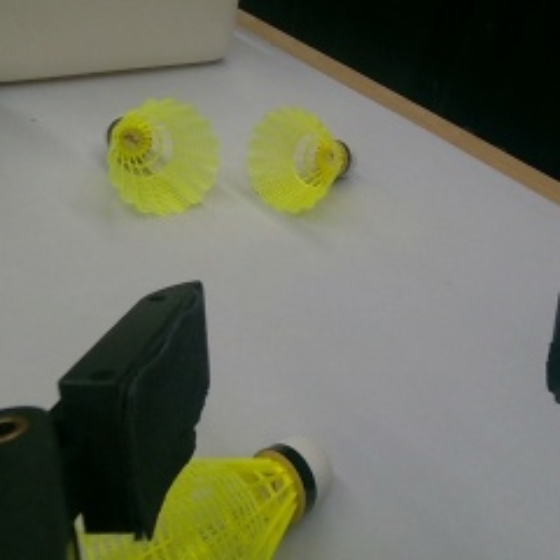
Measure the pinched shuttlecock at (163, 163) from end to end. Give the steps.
Physical span ≈ 6.4 cm
Opposite edges: (163, 99), (163, 213)
Span in the image = 213 − 99 = 114 px
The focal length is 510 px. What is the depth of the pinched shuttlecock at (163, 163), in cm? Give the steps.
Depth = focal length × physical span ÷ span in the image = 510 × 6.4 ÷ 114 = 28.6 cm
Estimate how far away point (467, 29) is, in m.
1.43
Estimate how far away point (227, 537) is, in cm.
13.1
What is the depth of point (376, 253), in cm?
31.5
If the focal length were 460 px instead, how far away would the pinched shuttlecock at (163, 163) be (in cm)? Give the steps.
Depth = focal length × physical span ÷ span in the image = 460 × 6.4 ÷ 114 = 25.8 cm
